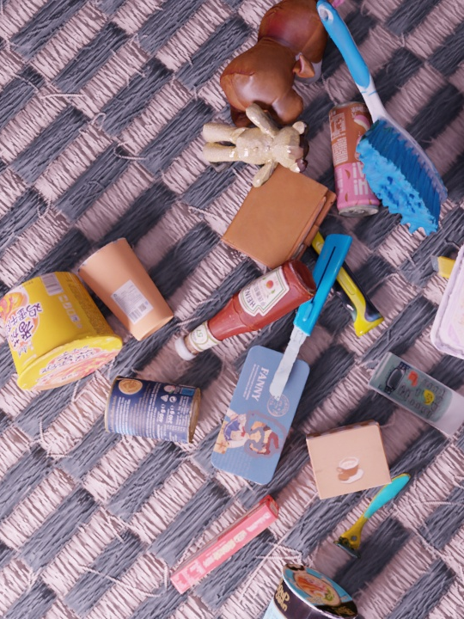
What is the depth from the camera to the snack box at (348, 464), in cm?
101.0
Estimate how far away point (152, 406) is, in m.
0.991
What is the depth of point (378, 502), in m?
1.022
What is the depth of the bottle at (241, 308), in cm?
102.4
